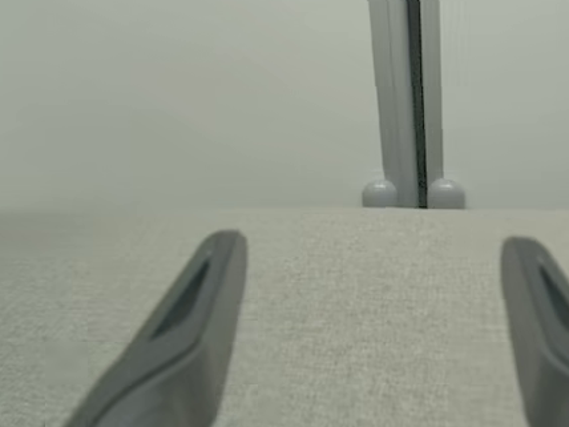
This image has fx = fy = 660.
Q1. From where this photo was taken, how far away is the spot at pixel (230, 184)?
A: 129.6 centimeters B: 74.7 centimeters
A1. B

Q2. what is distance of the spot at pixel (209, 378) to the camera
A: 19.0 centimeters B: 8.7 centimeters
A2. B

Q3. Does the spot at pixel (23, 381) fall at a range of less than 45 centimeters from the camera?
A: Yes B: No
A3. A

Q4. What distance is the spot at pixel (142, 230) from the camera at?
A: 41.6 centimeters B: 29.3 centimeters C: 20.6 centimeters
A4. A

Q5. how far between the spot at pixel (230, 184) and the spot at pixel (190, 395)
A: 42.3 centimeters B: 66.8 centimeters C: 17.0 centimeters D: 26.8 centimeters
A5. B

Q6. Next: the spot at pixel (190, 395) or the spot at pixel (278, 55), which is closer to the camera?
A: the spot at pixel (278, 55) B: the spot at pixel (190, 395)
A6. B

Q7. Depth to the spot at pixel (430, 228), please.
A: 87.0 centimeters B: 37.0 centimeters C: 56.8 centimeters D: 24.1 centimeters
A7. B

